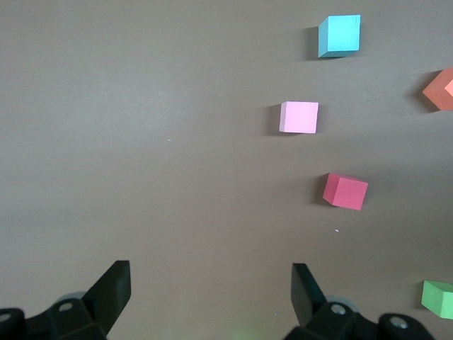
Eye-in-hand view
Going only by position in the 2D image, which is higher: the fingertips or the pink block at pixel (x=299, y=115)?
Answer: the pink block at pixel (x=299, y=115)
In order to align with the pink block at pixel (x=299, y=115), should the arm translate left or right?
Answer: right
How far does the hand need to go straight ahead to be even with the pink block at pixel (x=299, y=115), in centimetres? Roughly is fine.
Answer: 38
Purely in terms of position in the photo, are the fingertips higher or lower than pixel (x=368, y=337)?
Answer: higher
